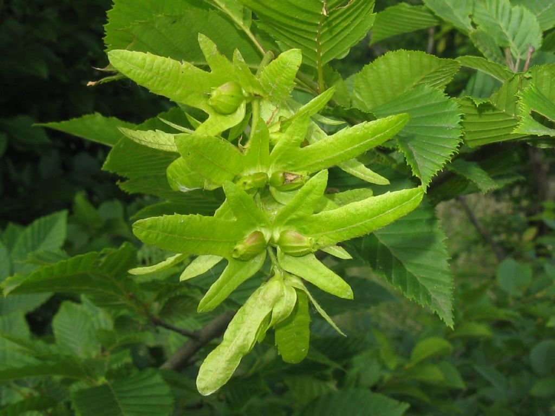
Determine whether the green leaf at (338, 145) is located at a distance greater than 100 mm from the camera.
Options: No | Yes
Yes
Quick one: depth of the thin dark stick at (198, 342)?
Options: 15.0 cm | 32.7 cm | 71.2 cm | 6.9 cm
32.7 cm
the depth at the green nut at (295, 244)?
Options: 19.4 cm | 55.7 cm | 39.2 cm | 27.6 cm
19.4 cm
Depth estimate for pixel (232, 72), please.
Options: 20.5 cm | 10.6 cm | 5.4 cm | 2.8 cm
20.5 cm
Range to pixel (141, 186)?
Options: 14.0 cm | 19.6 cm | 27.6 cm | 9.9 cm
27.6 cm
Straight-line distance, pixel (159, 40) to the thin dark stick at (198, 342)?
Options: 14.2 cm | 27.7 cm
14.2 cm
